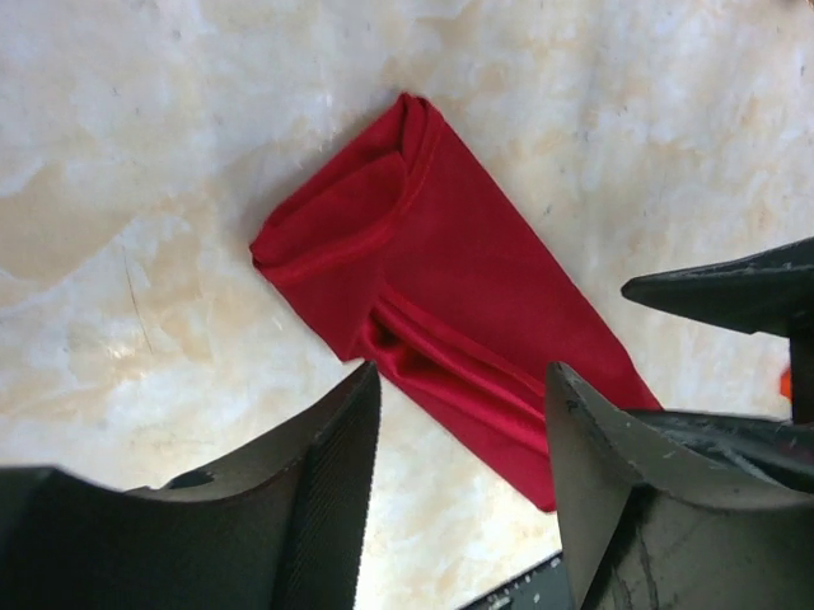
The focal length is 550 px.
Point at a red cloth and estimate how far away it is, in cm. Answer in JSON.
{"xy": [400, 253], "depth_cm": 20.9}
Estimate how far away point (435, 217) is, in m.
0.211
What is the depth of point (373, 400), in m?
0.131
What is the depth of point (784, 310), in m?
0.210
